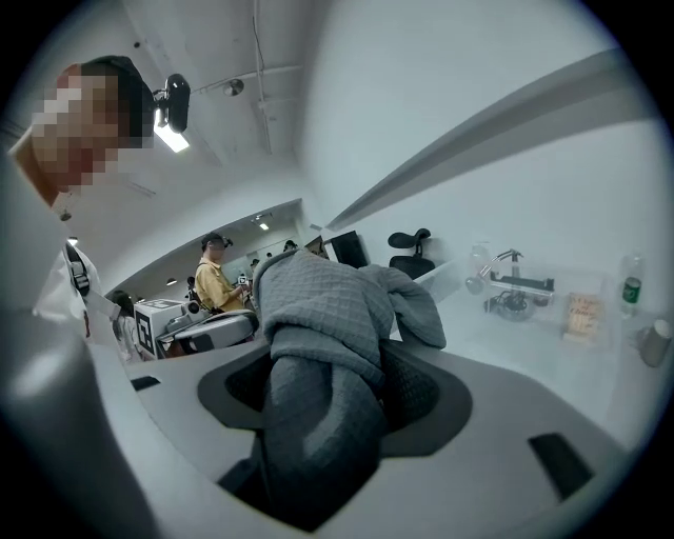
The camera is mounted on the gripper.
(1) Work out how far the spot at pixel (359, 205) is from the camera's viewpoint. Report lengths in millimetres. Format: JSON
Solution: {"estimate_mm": 1648}
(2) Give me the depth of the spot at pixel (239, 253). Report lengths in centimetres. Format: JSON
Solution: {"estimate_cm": 395.6}
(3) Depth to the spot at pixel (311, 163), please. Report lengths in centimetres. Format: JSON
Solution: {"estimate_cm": 202.1}
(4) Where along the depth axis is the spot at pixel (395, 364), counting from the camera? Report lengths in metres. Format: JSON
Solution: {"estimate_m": 0.077}
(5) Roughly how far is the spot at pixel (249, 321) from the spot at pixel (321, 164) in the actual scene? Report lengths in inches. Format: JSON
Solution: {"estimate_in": 79.4}
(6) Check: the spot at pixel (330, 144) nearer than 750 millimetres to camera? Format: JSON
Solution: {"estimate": false}
